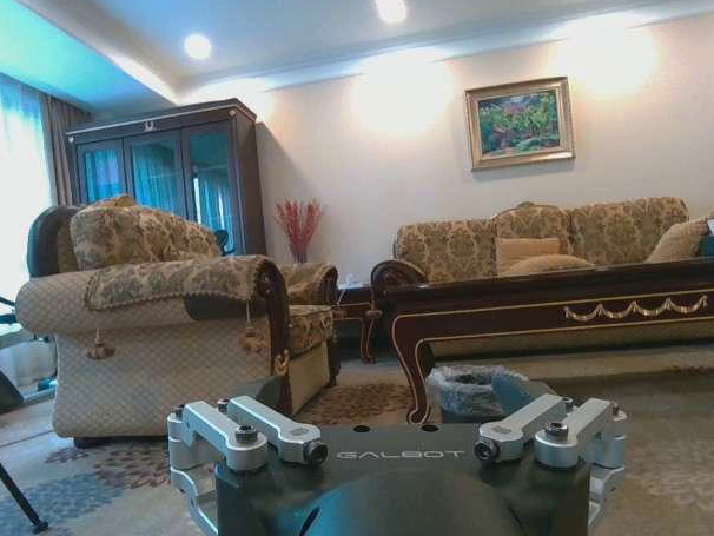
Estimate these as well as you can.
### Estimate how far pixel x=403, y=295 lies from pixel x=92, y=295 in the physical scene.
1.09 metres

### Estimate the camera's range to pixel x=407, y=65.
3.99 metres

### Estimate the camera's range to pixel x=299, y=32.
3.78 metres

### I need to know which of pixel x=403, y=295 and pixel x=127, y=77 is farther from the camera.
Pixel x=127, y=77

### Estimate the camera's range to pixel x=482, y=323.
1.68 metres

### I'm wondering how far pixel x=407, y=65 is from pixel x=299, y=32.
0.92 metres

